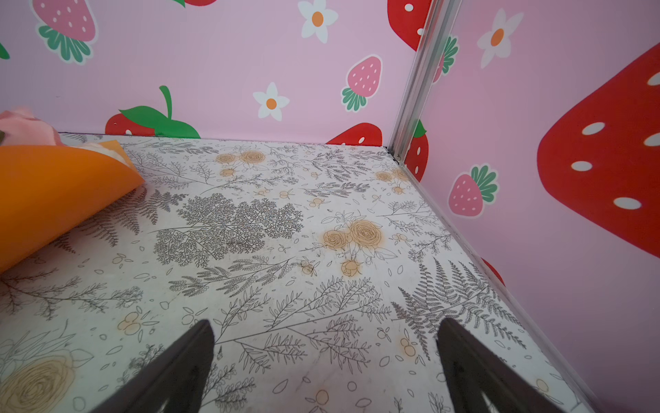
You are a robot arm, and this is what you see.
Q1. does point <361, 325> exceed 0.3 m in distance from the camera
1. No 2. Yes
A1. 1.

Q2. does point <144, 307> exceed 0.33 m in distance from the camera
1. Yes 2. No
A2. 2.

Q3. does point <546, 213> exceed 0.6 m in distance from the camera
1. Yes 2. No
A3. 2.

Q4. does point <269, 347> exceed 0.1 m in distance from the camera
1. Yes 2. No
A4. 1.

Q5. does point <186, 291> exceed 0.3 m in distance from the camera
1. Yes 2. No
A5. 2.

Q6. does point <195, 255> exceed 0.1 m in distance from the camera
1. No 2. Yes
A6. 2.

Q7. Give the 3D distance separating point <361, 325> and point <577, 251>.
1. 0.12 m 2. 0.23 m 3. 0.06 m 4. 0.03 m
A7. 2.

Q8. How far into the scene is point <577, 251>, counting from the camera?
1. 0.16 m 2. 0.47 m 3. 0.23 m 4. 0.33 m
A8. 3.

